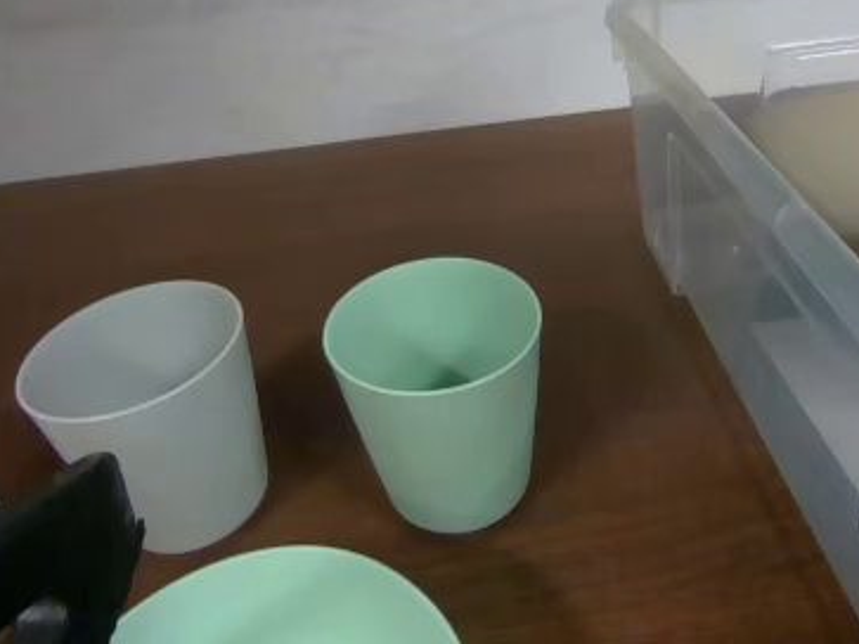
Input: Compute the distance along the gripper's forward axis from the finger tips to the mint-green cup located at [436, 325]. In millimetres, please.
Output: 193 millimetres
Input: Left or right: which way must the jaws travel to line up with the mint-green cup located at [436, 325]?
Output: Left
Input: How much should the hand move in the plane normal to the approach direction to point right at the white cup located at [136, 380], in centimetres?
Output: 15.2 centimetres left, 12.3 centimetres down
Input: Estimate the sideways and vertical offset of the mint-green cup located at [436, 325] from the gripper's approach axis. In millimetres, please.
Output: 30 millimetres left, 105 millimetres down
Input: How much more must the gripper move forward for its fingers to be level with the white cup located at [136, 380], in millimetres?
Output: 179 millimetres
